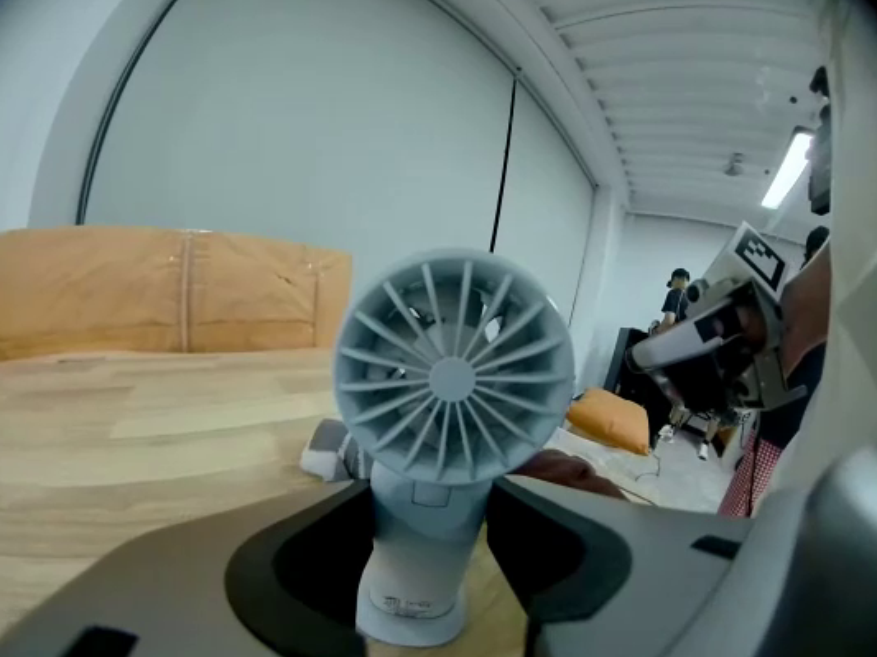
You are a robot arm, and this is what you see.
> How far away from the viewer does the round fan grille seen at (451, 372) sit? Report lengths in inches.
It's 2.6 in away.
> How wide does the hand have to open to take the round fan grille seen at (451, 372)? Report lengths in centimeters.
My estimate is 6.7 cm.
